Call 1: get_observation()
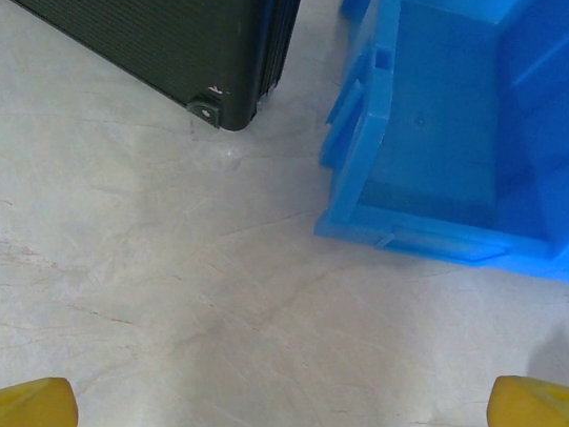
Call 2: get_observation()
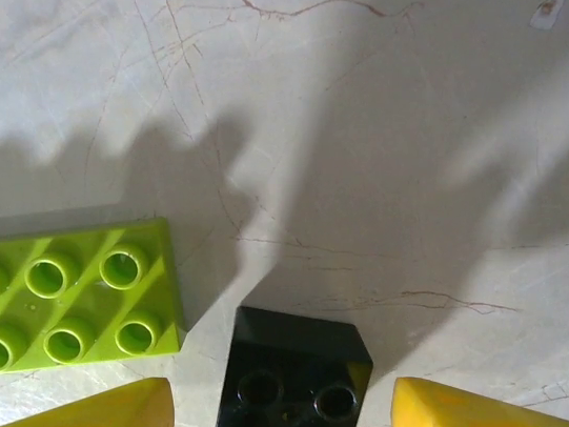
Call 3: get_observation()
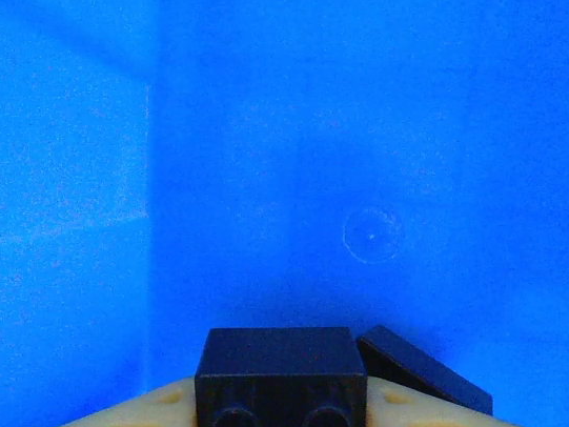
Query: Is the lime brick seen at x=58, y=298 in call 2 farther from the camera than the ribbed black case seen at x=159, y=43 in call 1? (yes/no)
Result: No
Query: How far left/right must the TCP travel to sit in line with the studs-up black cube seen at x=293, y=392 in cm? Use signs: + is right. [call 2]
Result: 0.3
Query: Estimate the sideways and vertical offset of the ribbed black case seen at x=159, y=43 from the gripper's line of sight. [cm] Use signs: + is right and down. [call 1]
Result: [-6.5, -7.3]
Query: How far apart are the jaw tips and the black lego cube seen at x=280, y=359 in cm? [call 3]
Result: 1.9
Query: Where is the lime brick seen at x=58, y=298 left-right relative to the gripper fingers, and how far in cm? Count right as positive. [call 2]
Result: -5.0
